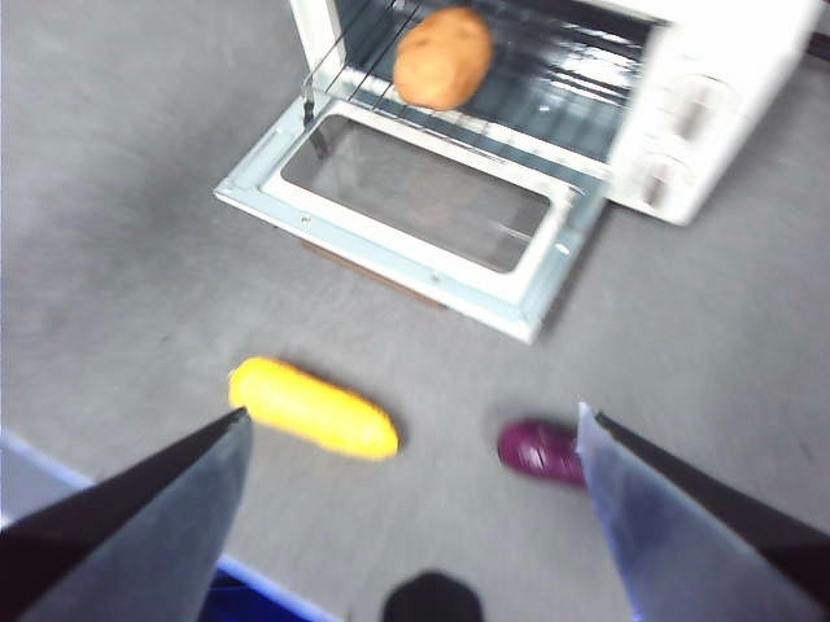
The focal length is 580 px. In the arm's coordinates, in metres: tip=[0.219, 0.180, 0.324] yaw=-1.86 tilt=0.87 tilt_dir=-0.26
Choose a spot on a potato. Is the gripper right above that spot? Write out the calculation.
Potato: pixel (445, 55)
Spot straight below the gripper: (434, 559)
Error right in the picture ≈ 0.007 m
Error up in the picture ≈ 0.319 m
Picture right, in the arm's axes = (cos(yaw), sin(yaw)) = (cos(-1.86), sin(-1.86)) = (-0.285, -0.958)
Picture up, in the arm's axes = (-sin(yaw), cos(yaw)) = (0.958, -0.285)
Move = error right × picture right + error up × picture up = 0.007 × (-0.285, -0.958) + 0.319 × (0.958, -0.285) = (0.304, -0.098) m
Target = tip + move = (0.219, 0.180) + (0.304, -0.098) = (0.523, 0.082) m
Distance to move = √(0.304² + (-0.098)²) = 0.319 m
Lined up (within 0.02 m)? 0.319 ≥ 0.02, so no
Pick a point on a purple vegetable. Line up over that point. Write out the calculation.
Purple vegetable: pixel (534, 447)
Spot straight below the gripper: (434, 559)
Error right in the picture ≈ 0.068 m
Error up in the picture ≈ 0.066 m
Picture right, in the arm's axes = (cos(yaw), sin(yaw)) = (cos(-1.86), sin(-1.86)) = (-0.285, -0.958)
Picture up, in the arm's axes = (-sin(yaw), cos(yaw)) = (0.958, -0.285)
Move = error right × picture right + error up × picture up = 0.068 × (-0.285, -0.958) + 0.066 × (0.958, -0.285) = (0.044, -0.084) m
Target = tip + move = (0.219, 0.180) + (0.044, -0.084) = (0.263, 0.096) m
Distance to move = √(0.044² + (-0.084)²) = 0.095 m
Lined up before moving (within 0.02 m)? 0.095 ≥ 0.02, so no
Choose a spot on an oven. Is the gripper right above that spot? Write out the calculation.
Oven: pixel (457, 175)
Spot straight below the gripper: (434, 559)
Error right in the picture ≈ 0.020 m
Error up in the picture ≈ 0.326 m
Picture right, in the arm's axes = (cos(yaw), sin(yaw)) = (cos(-1.86), sin(-1.86)) = (-0.285, -0.958)
Picture up, in the arm's axes = (-sin(yaw), cos(yaw)) = (0.958, -0.285)
Move = error right × picture right + error up × picture up = 0.020 × (-0.285, -0.958) + 0.326 × (0.958, -0.285) = (0.307, -0.112) m
Target = tip + move = (0.219, 0.180) + (0.307, -0.112) = (0.526, 0.068) m
Distance to move = √(0.307² + (-0.112)²) = 0.327 m
Lined up (within 0.02 m)? 0.327 ≥ 0.02, so no
